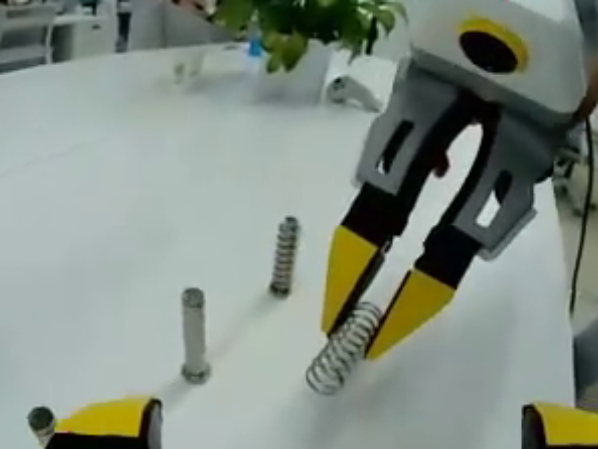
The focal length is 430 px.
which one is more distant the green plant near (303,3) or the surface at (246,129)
the green plant near (303,3)

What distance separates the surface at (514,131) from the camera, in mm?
roughly 163mm

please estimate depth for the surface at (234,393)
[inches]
roughly 8.6in

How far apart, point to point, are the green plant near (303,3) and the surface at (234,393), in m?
roughly 0.716m

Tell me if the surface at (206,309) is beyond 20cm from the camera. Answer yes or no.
yes

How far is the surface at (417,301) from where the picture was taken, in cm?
roughly 17.0cm

